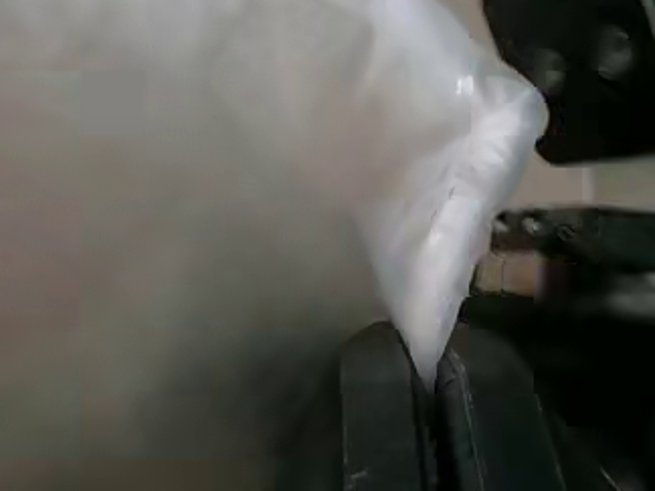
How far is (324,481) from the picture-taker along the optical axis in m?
0.06

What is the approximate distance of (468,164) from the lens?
97 mm

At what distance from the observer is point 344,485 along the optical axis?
0.204 ft

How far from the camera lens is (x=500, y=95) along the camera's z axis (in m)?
0.11

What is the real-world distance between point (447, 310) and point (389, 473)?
0.02m

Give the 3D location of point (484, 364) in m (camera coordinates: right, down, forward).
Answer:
(0.015, 0.011, 0.074)

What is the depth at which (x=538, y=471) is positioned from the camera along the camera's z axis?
0.209ft

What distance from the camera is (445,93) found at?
4.17 inches

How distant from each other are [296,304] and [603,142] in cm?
6.5

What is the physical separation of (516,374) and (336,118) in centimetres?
4.2

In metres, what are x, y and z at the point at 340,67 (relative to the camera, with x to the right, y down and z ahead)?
(0.002, -0.022, 0.102)

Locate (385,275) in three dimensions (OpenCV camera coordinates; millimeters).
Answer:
(7, 4, 91)

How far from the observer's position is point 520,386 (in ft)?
0.23

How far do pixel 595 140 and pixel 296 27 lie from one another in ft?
0.20

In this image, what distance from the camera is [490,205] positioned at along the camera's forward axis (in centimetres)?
9.2

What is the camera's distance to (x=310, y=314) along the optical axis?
100 mm
